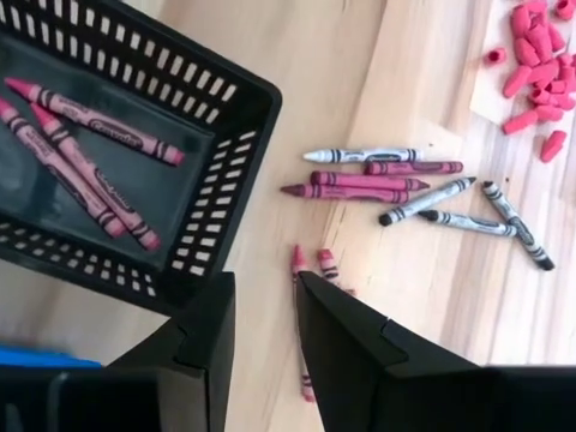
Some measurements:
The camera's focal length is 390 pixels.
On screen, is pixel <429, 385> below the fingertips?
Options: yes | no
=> yes
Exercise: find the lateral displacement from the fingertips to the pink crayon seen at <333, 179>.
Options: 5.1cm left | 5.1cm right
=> 5.1cm right
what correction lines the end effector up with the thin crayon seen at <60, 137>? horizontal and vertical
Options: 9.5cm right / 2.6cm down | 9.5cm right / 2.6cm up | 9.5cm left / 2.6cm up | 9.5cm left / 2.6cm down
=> 9.5cm left / 2.6cm up
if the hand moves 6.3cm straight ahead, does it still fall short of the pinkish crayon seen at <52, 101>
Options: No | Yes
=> Yes
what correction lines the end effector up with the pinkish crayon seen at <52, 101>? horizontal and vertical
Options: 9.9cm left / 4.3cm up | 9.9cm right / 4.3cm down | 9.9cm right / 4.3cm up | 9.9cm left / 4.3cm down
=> 9.9cm left / 4.3cm up
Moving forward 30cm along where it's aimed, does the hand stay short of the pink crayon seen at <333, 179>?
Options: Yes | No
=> No
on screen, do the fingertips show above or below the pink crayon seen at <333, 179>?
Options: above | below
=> below
